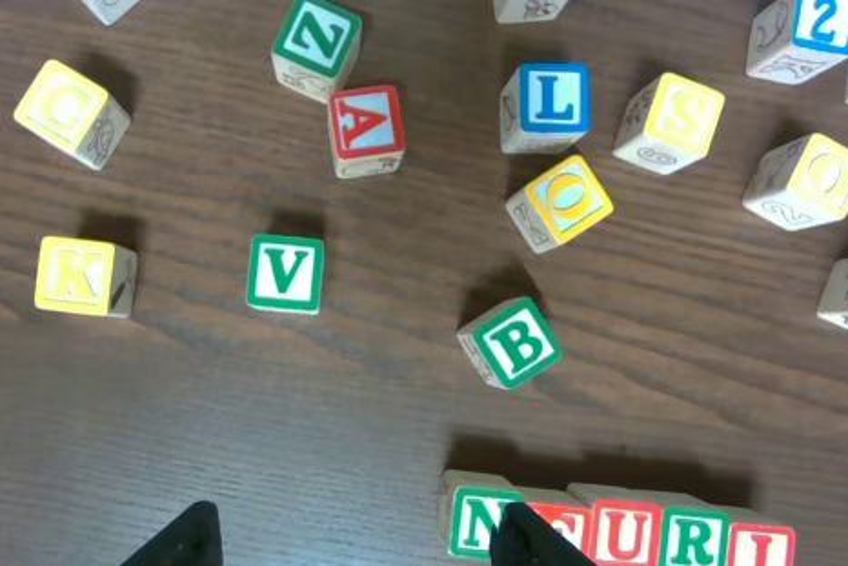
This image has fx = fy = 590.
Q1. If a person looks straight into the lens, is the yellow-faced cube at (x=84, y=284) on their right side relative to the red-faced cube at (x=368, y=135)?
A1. Yes.

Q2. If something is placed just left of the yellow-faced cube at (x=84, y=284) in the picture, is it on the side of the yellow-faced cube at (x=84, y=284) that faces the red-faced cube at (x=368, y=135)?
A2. No.

